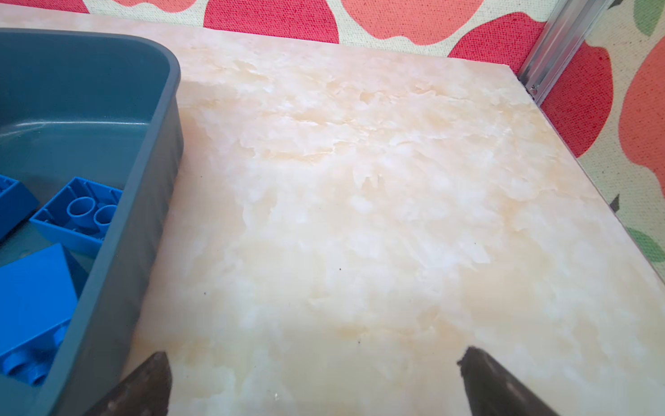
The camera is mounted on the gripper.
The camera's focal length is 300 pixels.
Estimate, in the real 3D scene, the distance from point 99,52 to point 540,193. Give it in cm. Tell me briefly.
Around 34 centimetres.
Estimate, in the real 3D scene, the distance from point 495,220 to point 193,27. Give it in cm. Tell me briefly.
Around 38 centimetres.
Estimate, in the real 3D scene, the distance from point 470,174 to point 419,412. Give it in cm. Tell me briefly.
Around 17 centimetres.
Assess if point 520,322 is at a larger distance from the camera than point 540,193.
no
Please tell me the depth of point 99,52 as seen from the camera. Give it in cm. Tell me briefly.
I'd say 19 centimetres.
